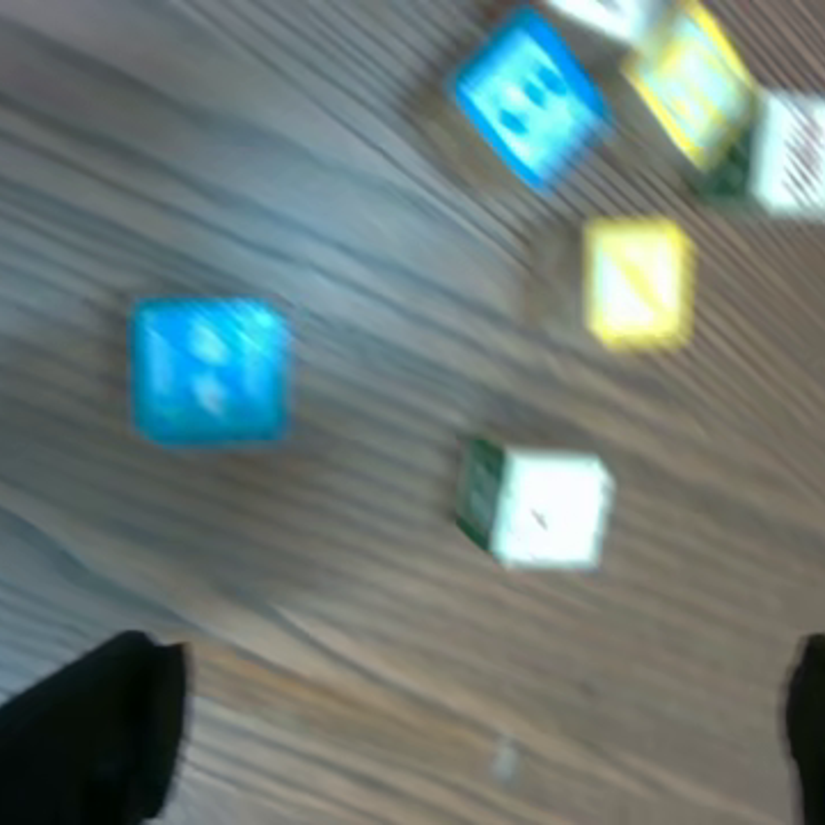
**Question:** Can you tell how far the whitish cube at (541, 505) is from the camera? Reply in plain English.
**Answer:** 206 mm.

**Question:** In this image, is the blue cube at (211, 365) narrower than 10 mm?
**Answer:** No

**Question:** Say which is more distant from the camera: the blue cube at (211, 365) or the yellow cube at (638, 280). Reply in plain English.
**Answer:** Probably the yellow cube.

